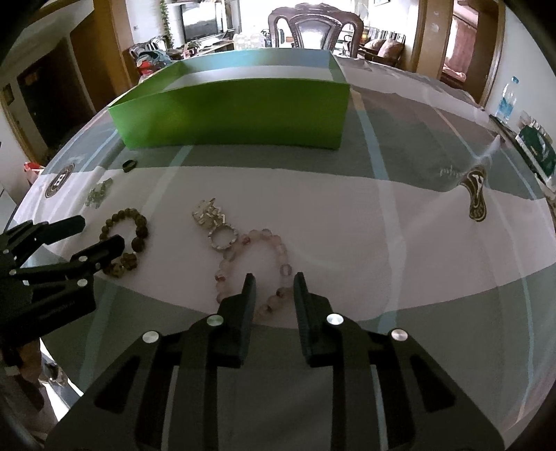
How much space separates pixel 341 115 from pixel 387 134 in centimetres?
10.5

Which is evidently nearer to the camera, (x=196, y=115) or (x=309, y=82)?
(x=309, y=82)

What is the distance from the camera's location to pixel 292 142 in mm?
206

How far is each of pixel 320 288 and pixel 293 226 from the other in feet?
0.164

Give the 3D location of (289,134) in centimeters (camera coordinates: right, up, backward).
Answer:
(1.5, 9.0, -19.7)

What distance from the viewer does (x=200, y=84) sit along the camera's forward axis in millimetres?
158

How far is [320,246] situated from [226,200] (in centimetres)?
8.5

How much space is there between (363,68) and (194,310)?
64.4 centimetres

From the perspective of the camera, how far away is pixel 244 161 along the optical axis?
0.200 metres

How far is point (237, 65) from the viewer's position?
0.295m

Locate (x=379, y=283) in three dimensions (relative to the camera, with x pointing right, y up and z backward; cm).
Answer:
(7.0, -3.9, -12.6)

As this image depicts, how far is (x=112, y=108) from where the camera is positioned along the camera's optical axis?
0.568 feet

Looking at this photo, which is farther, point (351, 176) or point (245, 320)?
point (351, 176)

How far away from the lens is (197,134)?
0.209 m

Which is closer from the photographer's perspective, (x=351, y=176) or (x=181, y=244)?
(x=181, y=244)

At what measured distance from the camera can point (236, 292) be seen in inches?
5.06

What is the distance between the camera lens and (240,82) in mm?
155

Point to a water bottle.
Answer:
[507, 101]
